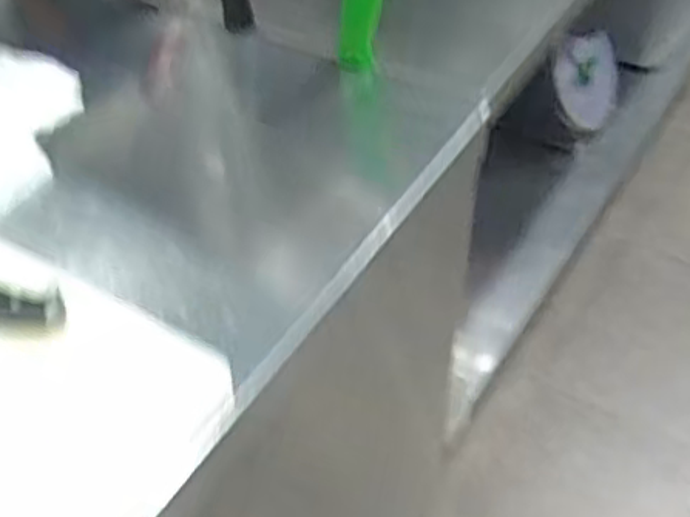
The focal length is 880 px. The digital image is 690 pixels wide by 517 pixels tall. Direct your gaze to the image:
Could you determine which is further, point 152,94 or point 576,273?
point 576,273

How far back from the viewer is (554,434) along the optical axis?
153.9 centimetres

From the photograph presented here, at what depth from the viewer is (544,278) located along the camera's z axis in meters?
1.69

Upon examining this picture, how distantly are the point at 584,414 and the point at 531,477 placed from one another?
0.583 feet

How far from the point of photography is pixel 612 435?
153.1cm

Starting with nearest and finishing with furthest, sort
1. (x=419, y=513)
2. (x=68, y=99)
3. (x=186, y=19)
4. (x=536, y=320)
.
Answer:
(x=68, y=99) < (x=186, y=19) < (x=419, y=513) < (x=536, y=320)

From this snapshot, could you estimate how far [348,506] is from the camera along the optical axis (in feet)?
4.47

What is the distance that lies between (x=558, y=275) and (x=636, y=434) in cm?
35.2

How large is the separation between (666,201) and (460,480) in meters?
0.77

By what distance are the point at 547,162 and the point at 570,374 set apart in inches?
15.92

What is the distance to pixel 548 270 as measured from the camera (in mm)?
1727

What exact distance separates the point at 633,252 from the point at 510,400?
16.67 inches

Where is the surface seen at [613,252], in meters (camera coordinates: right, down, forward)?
(0.527, -0.011, 1.778)

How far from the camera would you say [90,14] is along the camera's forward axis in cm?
99.0

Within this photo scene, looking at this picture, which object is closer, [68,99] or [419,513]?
[68,99]

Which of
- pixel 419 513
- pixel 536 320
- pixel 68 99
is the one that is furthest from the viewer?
pixel 536 320

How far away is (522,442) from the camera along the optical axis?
1.52m

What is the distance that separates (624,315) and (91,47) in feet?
3.67

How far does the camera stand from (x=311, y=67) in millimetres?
814

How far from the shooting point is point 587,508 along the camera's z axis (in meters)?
1.42

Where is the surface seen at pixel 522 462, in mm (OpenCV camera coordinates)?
(295, 341, 1485)

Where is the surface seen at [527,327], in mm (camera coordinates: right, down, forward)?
(344, 133, 1694)

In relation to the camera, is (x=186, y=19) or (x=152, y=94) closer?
(x=186, y=19)
